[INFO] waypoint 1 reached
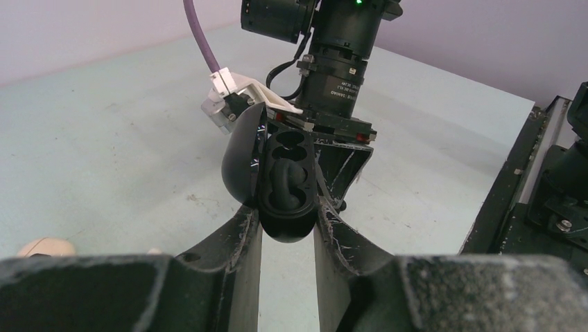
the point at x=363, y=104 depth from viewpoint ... 54 cm
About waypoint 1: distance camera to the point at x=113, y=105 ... 48 cm
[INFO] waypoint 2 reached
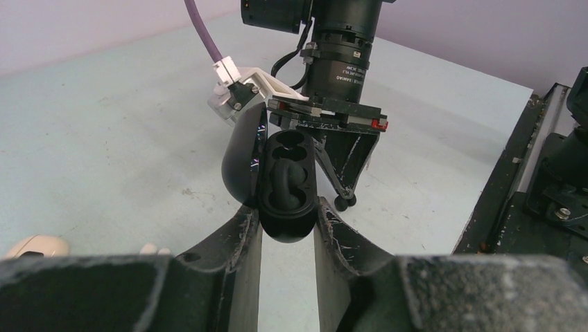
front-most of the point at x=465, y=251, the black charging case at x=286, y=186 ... The black charging case at x=286, y=186
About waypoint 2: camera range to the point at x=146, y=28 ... 65 cm
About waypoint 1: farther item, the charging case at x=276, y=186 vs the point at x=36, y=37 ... The point at x=36, y=37
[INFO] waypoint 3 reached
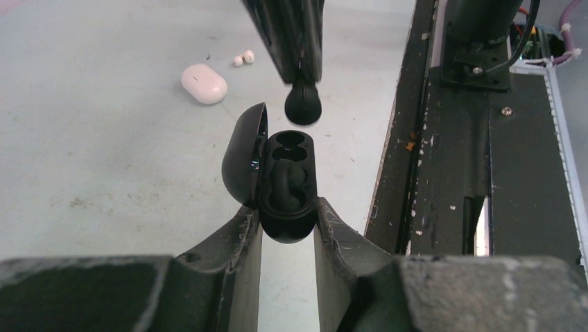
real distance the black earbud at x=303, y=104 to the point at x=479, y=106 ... 27 cm
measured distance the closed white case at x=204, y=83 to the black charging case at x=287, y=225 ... 27 cm
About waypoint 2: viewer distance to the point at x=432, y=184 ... 38 cm
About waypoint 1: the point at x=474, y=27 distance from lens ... 63 cm
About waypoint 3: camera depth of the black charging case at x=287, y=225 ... 11 cm
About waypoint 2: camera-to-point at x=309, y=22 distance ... 26 cm
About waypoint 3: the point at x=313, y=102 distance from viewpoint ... 12 cm
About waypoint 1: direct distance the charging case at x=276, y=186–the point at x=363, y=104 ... 45 cm
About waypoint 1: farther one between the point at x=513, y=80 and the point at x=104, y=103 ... The point at x=513, y=80
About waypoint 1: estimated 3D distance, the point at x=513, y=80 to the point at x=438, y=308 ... 78 cm
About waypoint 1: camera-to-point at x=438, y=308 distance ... 3 cm
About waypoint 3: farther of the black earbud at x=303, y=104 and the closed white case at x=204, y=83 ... The closed white case
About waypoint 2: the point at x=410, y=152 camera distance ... 42 cm
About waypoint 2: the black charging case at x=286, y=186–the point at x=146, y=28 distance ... 69 cm
